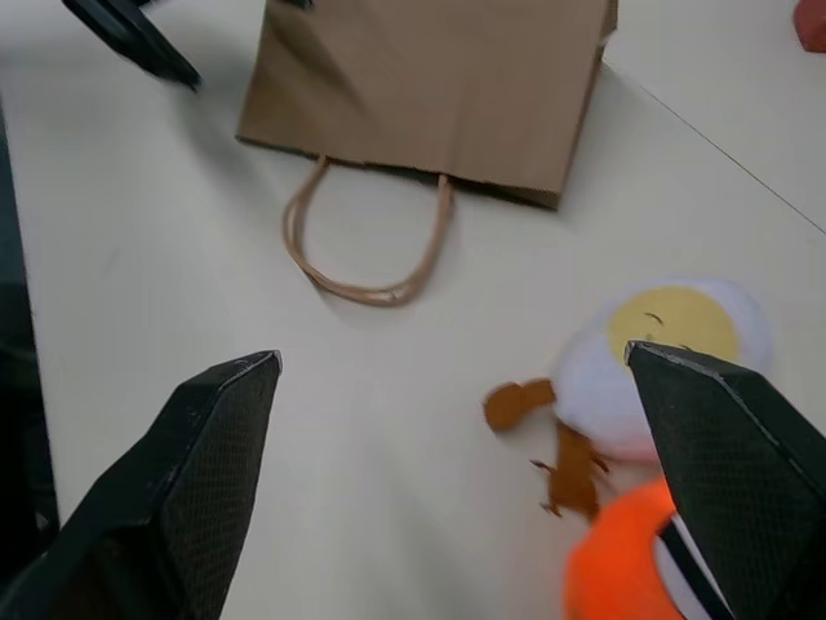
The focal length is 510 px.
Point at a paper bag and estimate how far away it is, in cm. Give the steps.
Position in the image: (457, 89)
Opposite edges: (262, 34), (586, 104)
Span in the image = √((586 − 262)² + (104 − 34)²) = 331 px
Real span ≈ 19.5 cm
Distance = focal length × real span / span in the image = 510 × 19.5 / 331 = 30.0 cm
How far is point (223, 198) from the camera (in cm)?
28.5
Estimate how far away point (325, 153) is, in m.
0.297
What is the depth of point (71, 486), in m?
0.208
